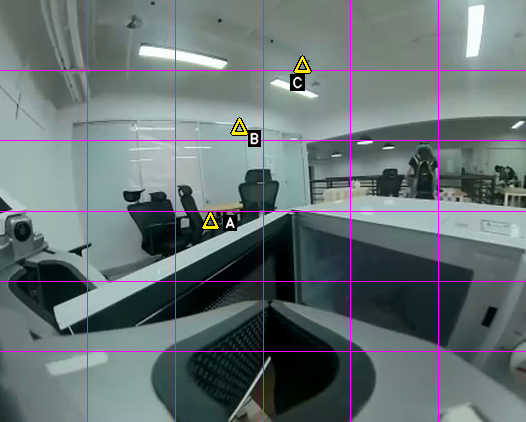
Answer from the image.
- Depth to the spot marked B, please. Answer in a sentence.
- The spot marked B is at a depth of 4.03 metres.
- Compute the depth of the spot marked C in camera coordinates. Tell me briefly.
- The spot marked C sits 3.54 metres from the camera.
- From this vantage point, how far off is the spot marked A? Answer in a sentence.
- Measured from the camera, the spot marked A is 2.86 metres away.
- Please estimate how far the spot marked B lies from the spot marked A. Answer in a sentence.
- Measured point to point, the spot marked B and the spot marked A are 2.41 metres apart.
